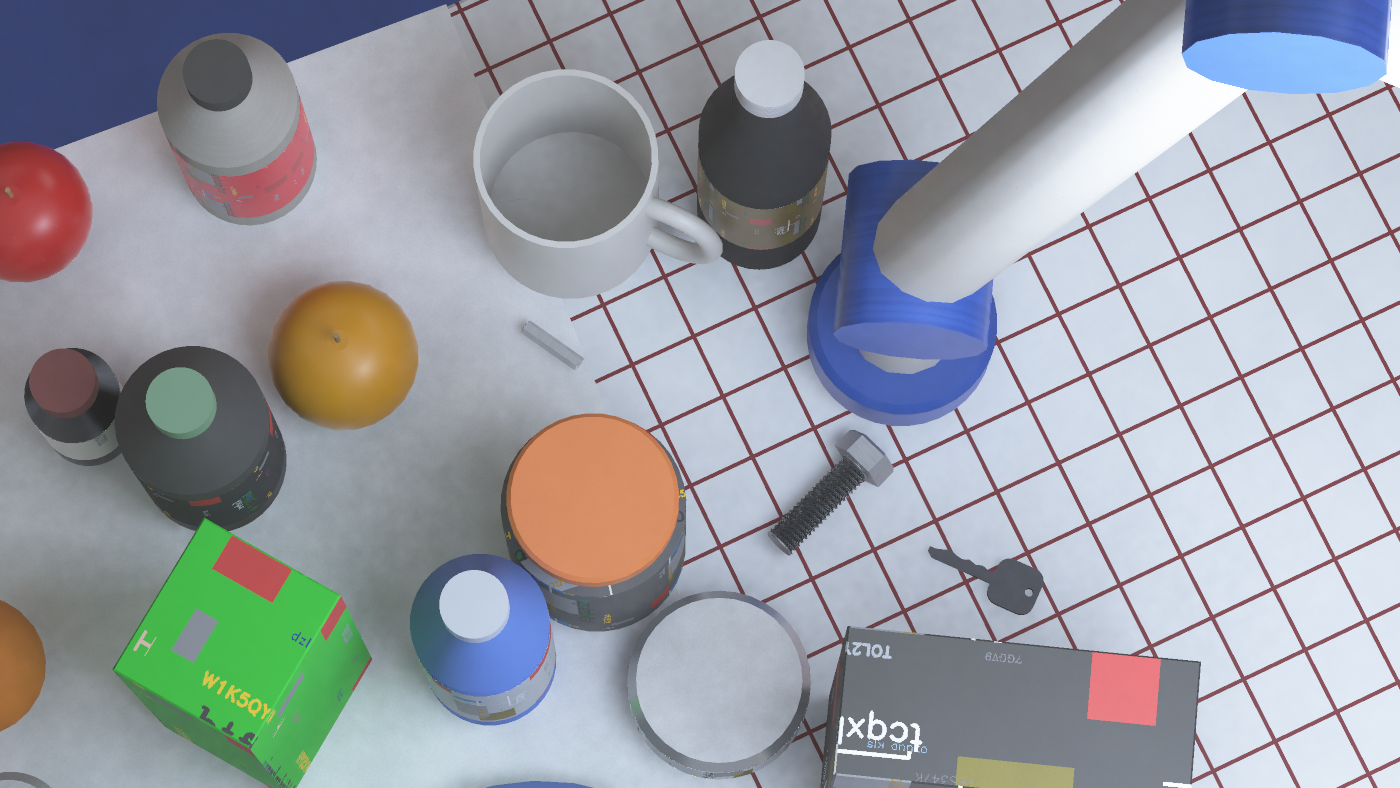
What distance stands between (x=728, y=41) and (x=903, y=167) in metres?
0.23

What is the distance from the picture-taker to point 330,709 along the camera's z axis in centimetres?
191.0

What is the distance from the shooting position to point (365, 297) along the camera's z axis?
193.1 cm

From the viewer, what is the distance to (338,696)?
1912 millimetres

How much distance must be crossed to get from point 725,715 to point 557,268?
222 millimetres

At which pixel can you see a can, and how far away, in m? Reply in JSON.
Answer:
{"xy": [718, 684], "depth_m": 1.915}

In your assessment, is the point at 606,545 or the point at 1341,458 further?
the point at 1341,458

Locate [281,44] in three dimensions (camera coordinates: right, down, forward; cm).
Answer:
(-29.5, -24.6, 291.9)

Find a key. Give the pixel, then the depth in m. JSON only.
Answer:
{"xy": [1000, 580], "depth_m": 1.960}

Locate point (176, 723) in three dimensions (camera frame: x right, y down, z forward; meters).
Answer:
(-0.236, 0.149, 1.869)

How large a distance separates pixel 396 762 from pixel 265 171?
28.3 cm

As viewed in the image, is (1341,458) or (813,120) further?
(1341,458)

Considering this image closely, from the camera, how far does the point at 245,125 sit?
6.158 ft

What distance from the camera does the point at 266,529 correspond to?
1965 mm

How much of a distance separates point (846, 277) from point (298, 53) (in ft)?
3.82

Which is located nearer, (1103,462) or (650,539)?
(650,539)

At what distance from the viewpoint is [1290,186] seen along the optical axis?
6.575ft

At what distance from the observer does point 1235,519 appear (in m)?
1.97

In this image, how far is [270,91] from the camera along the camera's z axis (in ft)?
6.18
